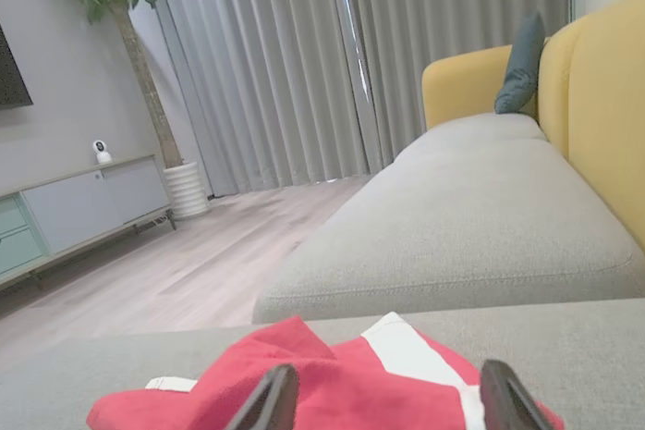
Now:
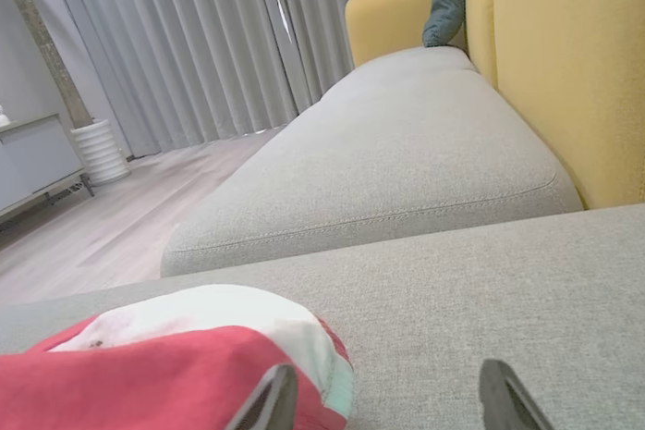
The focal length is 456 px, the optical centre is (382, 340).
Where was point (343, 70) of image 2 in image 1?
[414, 129]
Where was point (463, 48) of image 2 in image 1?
[533, 116]
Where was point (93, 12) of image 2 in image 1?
[194, 67]
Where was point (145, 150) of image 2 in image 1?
[225, 190]
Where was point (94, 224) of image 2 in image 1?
[175, 256]
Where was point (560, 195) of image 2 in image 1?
[636, 274]
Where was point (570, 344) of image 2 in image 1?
out of view
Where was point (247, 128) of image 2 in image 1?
[319, 176]
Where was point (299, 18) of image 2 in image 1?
[378, 80]
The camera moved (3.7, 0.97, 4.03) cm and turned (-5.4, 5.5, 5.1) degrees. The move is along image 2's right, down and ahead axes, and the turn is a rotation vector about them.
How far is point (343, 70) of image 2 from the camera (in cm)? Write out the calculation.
In image 1: (414, 129)
Lens distortion: small
Corrected for the turn = (414, 129) rotated by (5.4, -5.5, -5.1) degrees = (349, 74)
Parallax in x = 349 - 343 = 6 px, too small to triangulate
Depth: about 328.7 cm
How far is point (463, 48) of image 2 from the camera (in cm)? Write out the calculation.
In image 1: (533, 116)
Lens distortion: small
Corrected for the turn = (533, 116) rotated by (5.4, -5.5, -5.1) degrees = (470, 55)
Parallax in x = 470 - 463 = 7 px, too small to triangulate
Depth: about 204.4 cm
